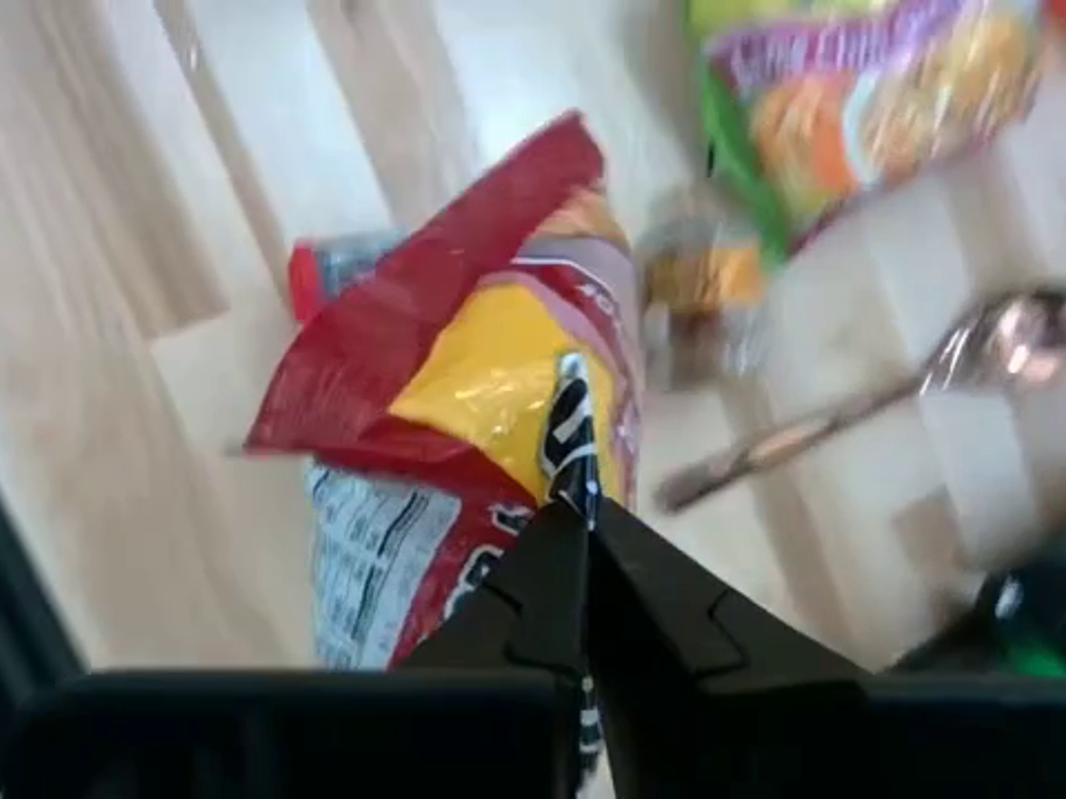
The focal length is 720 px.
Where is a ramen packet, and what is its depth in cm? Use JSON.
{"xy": [856, 87], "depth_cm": 24.7}
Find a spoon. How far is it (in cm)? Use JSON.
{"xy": [1013, 345], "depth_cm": 29.7}
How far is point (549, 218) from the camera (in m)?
0.135
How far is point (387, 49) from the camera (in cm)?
23.8
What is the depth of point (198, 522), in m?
0.228
